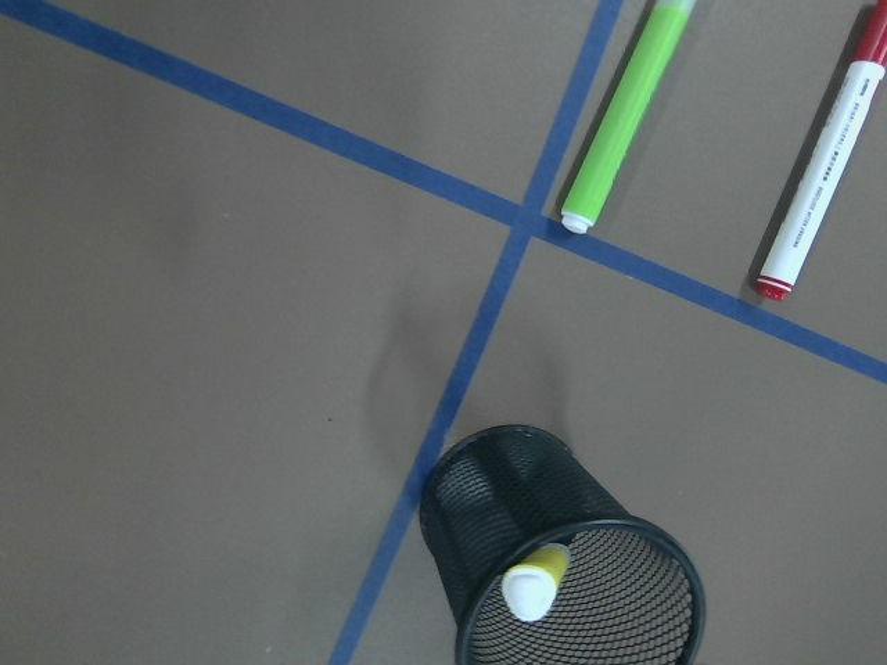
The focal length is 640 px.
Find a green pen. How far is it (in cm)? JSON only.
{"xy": [663, 40], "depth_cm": 26.9}
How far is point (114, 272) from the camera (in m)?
0.254
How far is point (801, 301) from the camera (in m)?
0.322
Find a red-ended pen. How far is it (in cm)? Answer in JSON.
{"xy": [841, 128], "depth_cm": 29.3}
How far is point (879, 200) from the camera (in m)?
0.319
